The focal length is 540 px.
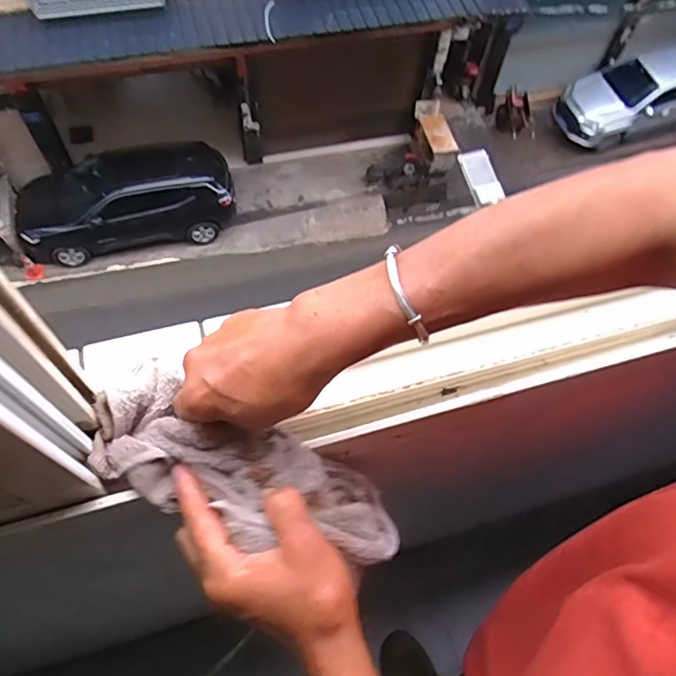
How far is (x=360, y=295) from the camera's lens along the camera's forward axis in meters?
0.309

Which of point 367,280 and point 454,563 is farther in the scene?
point 454,563

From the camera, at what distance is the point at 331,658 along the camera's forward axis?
319mm

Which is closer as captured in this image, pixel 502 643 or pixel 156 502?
pixel 156 502

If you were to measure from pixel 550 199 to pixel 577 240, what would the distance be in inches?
1.09

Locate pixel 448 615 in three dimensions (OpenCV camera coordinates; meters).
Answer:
(0.239, 0.601, 1.172)

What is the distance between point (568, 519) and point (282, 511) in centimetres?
97.9

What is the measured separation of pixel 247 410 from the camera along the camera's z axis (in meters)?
0.329

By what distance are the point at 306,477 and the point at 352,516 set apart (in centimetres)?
5.7

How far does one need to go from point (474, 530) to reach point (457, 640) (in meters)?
0.230

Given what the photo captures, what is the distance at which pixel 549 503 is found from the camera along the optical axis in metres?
1.133

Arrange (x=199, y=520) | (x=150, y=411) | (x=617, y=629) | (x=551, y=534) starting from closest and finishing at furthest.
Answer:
(x=617, y=629), (x=199, y=520), (x=150, y=411), (x=551, y=534)

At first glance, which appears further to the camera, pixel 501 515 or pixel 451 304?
pixel 501 515

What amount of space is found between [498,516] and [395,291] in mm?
1005

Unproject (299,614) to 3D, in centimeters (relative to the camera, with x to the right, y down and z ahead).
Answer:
(-2.3, 16.3, 31.9)

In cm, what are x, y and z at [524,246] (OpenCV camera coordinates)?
(9.7, -4.8, 28.2)

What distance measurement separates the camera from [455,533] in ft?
3.899

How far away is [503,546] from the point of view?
117.5 cm

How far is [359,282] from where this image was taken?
0.317m

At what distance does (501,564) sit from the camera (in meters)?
1.177

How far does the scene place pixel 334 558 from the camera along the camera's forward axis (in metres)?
0.337

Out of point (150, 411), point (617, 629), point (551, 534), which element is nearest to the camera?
point (617, 629)

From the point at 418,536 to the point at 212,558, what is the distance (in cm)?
94.2
